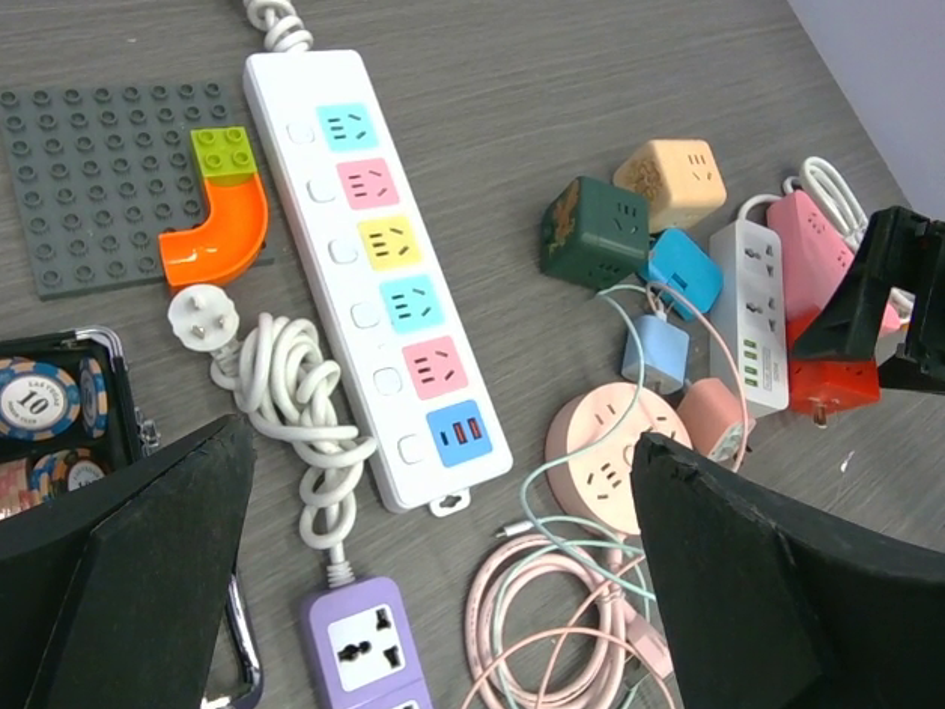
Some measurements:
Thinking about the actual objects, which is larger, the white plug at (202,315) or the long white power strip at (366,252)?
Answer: long white power strip
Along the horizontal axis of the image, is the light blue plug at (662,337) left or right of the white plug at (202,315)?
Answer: right
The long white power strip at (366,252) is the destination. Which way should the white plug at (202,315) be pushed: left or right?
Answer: right
